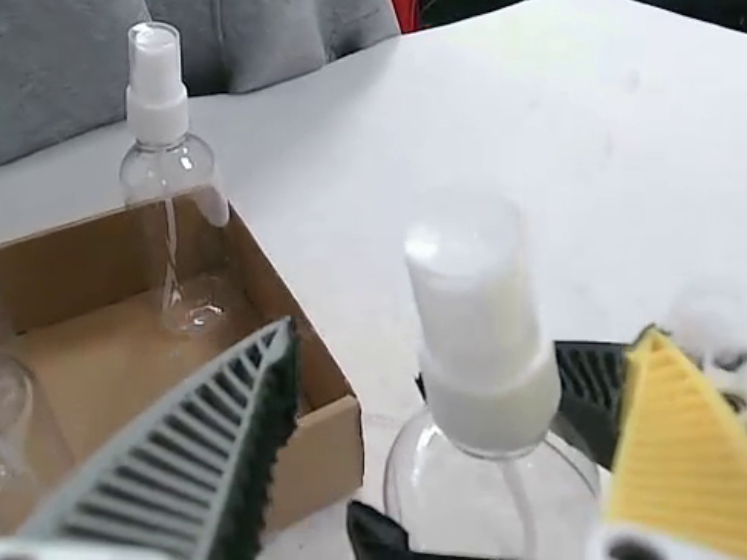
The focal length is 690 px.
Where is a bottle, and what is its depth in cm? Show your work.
Location: (170, 162)
Edge pixels: (122, 190), (215, 163)
Apparent span = sqrt((215 - 122)^2 + (190 - 163)^2) = 97 px
Actual span ≈ 4.0 cm
Distance = focal length * actual span / apparent span = 690 * 4.0 / 97 = 28.5 cm
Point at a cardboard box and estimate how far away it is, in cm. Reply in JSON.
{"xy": [71, 283], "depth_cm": 32.6}
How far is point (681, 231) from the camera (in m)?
0.346
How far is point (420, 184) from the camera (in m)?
0.392
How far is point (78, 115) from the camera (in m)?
0.464
